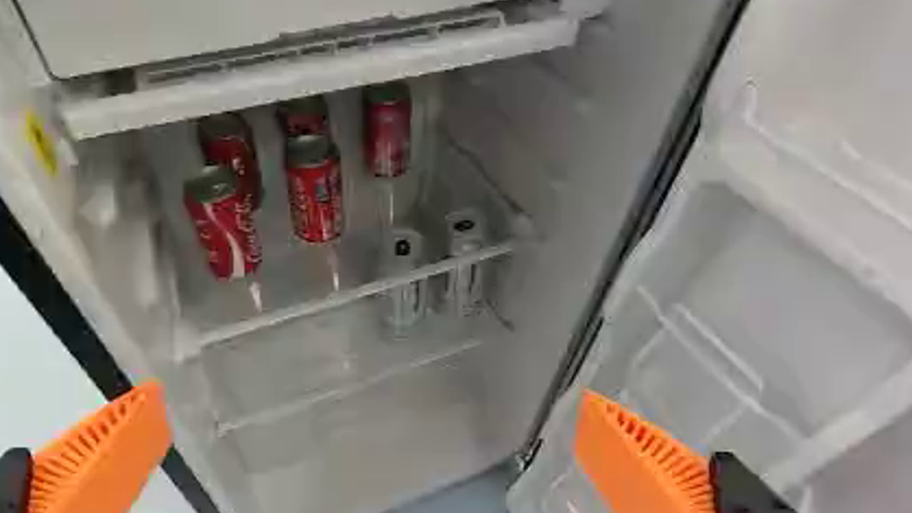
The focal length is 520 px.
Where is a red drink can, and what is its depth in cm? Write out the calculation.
Pixel: (219, 208)
Edge pixels: (204, 169), (244, 273)
Size in pixels = √((244 - 204)² + (273 - 169)²) = 111 px
Physical size ≈ 10.9 cm
Depth = focal length × physical size / size in pixels = 520 × 10.9 / 111 = 51.1 cm
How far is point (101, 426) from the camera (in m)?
0.150
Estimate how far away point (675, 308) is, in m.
0.357
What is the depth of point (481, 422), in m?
0.818
